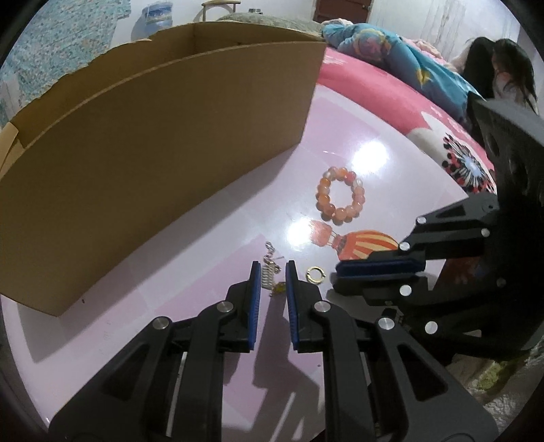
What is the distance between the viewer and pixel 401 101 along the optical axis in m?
0.242

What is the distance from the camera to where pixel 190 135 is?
10.4cm

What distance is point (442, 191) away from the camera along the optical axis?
18.3 centimetres

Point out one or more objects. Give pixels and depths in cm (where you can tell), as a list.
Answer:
- pink bedspread (391,92): 25.7 cm
- small gold chain (269,275)
- orange bead bracelet (341,196)
- person (503,68)
- open cardboard box (153,163): 9.8 cm
- gold ring (315,274)

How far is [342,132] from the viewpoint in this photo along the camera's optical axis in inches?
8.42

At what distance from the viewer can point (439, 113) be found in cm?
29.4

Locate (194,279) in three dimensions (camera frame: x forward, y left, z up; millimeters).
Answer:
(123, 51, -40)

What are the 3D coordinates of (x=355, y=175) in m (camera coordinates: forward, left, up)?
(0.186, -0.078, 0.039)

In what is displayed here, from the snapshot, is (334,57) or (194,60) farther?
(334,57)

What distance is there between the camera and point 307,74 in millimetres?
128

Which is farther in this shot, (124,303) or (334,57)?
(334,57)

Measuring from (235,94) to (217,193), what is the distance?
3.12 inches

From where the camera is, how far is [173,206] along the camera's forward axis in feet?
0.437

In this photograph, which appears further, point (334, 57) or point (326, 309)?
point (334, 57)

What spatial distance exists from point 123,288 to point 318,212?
0.156 metres

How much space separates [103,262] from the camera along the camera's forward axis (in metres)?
0.108

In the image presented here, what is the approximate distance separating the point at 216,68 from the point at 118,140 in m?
0.058
